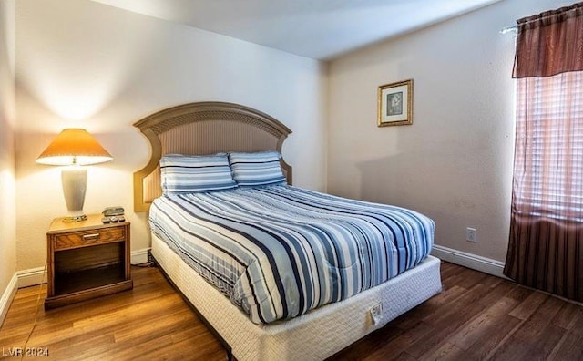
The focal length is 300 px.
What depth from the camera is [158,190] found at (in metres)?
2.82

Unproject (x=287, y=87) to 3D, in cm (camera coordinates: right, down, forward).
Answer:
(-5, -116, 371)

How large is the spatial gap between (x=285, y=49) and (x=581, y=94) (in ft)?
8.99

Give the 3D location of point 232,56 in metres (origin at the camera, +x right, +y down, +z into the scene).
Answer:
(-0.64, -1.35, 3.24)

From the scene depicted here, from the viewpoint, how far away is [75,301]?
2035 mm

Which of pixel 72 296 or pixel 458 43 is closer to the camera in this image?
pixel 72 296

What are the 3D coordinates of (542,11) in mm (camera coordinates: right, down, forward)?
(1857, -1250, 2215)

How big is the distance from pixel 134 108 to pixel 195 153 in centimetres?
67

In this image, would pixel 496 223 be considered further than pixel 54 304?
Yes

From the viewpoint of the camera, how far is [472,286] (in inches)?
91.8

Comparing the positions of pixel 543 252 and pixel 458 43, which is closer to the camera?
pixel 543 252

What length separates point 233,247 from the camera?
4.64 ft

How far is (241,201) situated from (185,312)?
86 centimetres

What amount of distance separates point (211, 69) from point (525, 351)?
329 cm

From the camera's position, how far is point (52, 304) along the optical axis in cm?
196

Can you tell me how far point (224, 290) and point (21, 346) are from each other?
1.14 meters

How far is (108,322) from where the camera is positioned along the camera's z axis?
1.82m

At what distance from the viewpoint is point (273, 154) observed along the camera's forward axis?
3.30 meters

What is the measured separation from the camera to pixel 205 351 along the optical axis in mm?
1567

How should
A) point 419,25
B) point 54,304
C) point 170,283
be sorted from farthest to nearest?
point 419,25
point 170,283
point 54,304

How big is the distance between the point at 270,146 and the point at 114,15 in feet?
6.24

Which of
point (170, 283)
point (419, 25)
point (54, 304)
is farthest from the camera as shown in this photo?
point (419, 25)

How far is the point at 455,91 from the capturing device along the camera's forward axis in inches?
108
